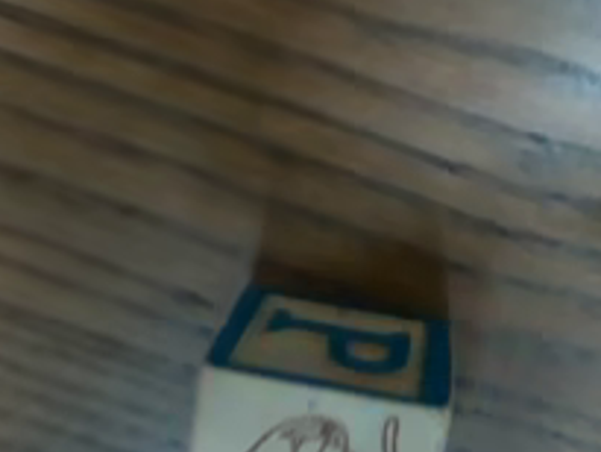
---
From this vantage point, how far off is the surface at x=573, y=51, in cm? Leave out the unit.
12
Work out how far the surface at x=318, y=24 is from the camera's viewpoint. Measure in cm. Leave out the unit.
13
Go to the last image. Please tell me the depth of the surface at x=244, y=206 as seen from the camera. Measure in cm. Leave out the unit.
13
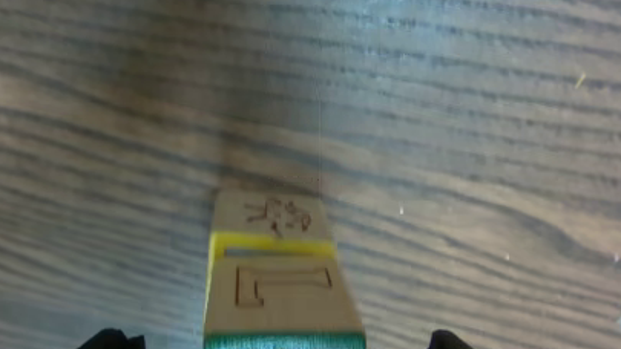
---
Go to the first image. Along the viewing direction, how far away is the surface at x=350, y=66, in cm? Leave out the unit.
13
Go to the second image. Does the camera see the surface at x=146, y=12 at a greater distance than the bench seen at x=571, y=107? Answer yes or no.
no
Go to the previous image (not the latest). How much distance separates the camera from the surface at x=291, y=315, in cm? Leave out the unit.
13
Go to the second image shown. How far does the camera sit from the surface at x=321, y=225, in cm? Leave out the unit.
13
